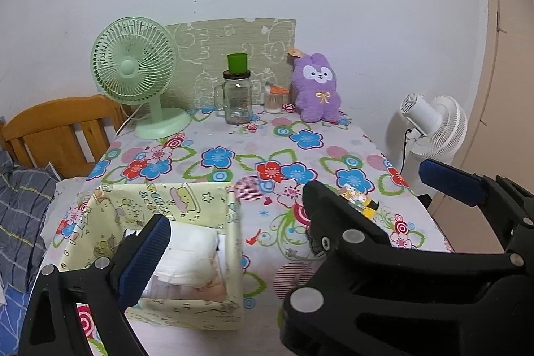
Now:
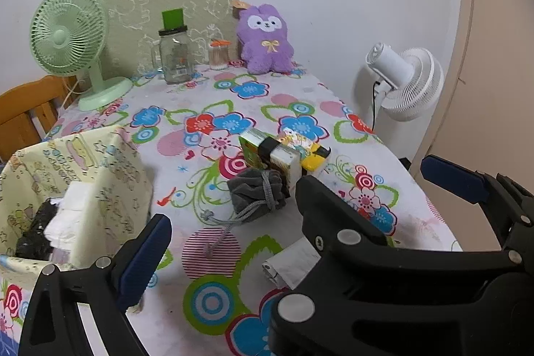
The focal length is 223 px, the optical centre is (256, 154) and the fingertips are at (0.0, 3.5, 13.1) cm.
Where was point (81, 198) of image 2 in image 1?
[188, 239]
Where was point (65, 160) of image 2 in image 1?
[164, 202]
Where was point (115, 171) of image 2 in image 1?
[236, 224]
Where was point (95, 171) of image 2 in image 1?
[196, 216]
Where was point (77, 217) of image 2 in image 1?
[191, 257]
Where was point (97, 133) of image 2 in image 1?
[208, 186]
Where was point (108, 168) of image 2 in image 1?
[235, 223]
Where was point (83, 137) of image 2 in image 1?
[190, 187]
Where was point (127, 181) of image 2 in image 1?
[238, 229]
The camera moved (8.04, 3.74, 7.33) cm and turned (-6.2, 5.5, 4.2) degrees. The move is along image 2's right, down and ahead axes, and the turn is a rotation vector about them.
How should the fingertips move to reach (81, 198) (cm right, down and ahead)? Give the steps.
Match in image 1: (188, 239)
Lens distortion: too large to triangulate
Estimated depth ≈ 17.9 cm
Right of the camera ≈ -18.6 cm
Down from the camera ≈ 4.7 cm
From the fingertips = (right, down, depth) − fingertips = (-18.6, 4.7, 17.9) − (0.0, 3.5, 13.1) = (-18.6, 1.2, 4.8) cm
Between the fingers? no
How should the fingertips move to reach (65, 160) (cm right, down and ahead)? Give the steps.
Match in image 1: (164, 202)
Lens distortion: too large to triangulate
Estimated depth ≈ 18.6 cm
Right of the camera ≈ -22.1 cm
Down from the camera ≈ 0.6 cm
From the fingertips = (right, down, depth) − fingertips = (-22.1, 0.6, 18.6) − (0.0, 3.5, 13.1) = (-22.1, -2.9, 5.5) cm
Between the fingers? no
